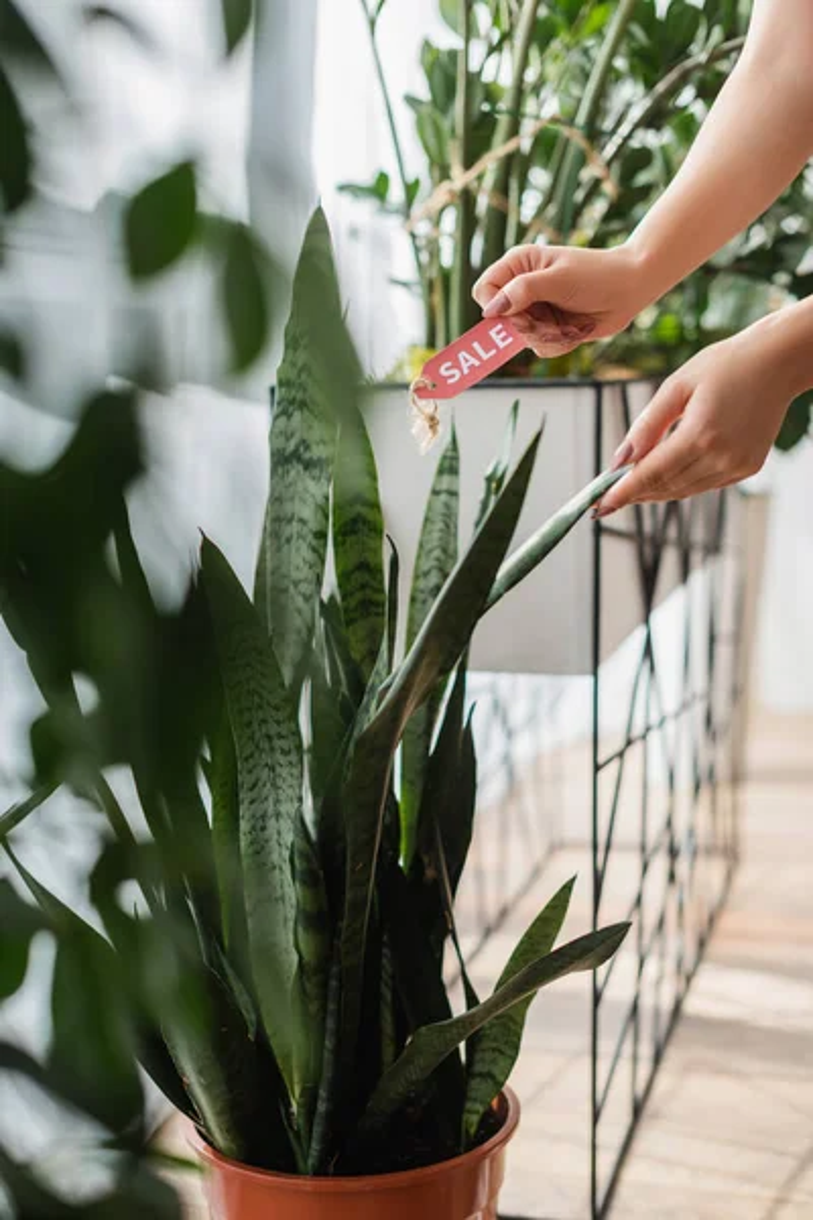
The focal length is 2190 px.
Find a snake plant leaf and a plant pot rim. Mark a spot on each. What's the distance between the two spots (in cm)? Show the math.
Snake plant leaf: pixel (397, 716), depth ~ 123.6 cm
Plant pot rim: pixel (364, 1182), depth ~ 135.0 cm
Offset across the image ~ 29.4 cm
Depth offset = 135.0 - 123.6 = 11.4 cm
Total distance = sqrt(offset across the image**2 + depth offset**2) = sqrt(29.4**2 + 11.4**2) = 31.5 cm
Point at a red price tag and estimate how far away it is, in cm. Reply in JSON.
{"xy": [468, 360], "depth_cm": 134.4}
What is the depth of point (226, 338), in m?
0.646
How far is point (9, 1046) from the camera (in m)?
0.669
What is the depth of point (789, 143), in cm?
146.0
